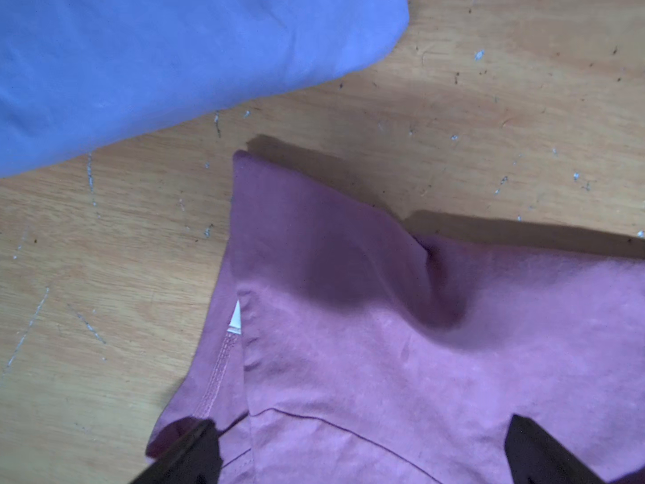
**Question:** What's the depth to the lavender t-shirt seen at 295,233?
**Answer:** About 15.9 cm.

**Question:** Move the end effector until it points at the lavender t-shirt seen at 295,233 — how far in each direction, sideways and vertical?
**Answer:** Left by 3.2 cm / up by 2.8 cm.

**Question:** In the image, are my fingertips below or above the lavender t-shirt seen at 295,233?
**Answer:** Below.

